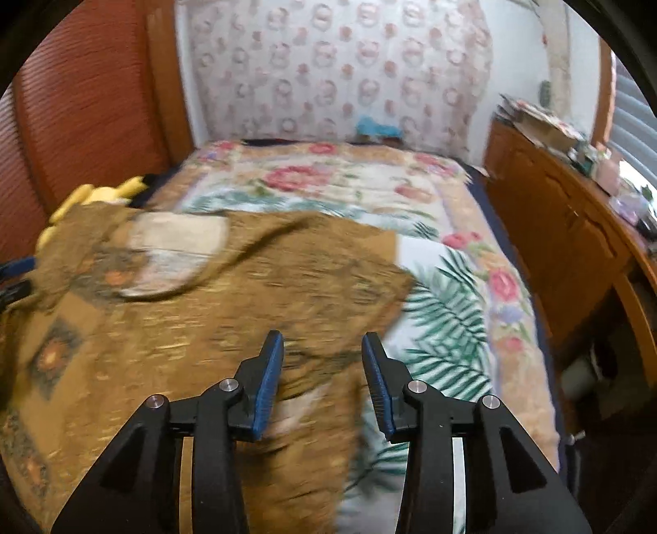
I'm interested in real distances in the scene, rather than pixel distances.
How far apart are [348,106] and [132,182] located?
152.8 cm

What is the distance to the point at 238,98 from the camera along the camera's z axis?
1.580m

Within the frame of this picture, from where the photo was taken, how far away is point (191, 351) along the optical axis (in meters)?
0.165

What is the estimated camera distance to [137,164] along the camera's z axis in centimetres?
88.1

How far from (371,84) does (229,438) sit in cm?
195.7

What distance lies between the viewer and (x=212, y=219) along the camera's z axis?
0.279 m

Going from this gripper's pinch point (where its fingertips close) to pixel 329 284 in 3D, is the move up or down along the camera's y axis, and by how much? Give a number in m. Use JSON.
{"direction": "up", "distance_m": 0.026}

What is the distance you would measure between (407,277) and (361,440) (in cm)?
13.7

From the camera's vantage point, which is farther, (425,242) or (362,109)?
(362,109)

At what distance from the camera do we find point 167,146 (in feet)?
3.410

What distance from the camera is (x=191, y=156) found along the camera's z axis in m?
1.138

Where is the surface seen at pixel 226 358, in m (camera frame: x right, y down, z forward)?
(-0.067, 0.061, 0.163)

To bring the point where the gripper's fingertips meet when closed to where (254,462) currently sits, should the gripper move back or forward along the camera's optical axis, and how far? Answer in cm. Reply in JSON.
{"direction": "back", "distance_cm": 2.0}

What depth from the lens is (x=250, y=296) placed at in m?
0.202

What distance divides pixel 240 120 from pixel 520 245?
7.193 feet

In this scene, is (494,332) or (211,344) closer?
(211,344)

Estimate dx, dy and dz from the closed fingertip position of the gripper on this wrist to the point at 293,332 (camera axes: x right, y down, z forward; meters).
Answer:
(-0.021, 0.006, 0.048)

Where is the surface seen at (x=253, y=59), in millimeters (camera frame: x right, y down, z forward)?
(-498, -1580, 1335)

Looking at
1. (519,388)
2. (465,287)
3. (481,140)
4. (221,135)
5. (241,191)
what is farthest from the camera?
(221,135)

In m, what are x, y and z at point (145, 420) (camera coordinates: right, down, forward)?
(-0.047, 0.040, 0.047)

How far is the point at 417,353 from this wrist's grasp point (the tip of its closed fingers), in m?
0.080

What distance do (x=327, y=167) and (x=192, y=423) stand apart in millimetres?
1077

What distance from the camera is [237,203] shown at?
659mm

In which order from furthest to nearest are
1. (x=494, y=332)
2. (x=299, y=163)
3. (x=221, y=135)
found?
(x=221, y=135) > (x=299, y=163) > (x=494, y=332)

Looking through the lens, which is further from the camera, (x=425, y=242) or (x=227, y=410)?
(x=425, y=242)

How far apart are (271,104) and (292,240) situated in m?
1.883

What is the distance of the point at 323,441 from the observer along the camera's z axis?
120 mm
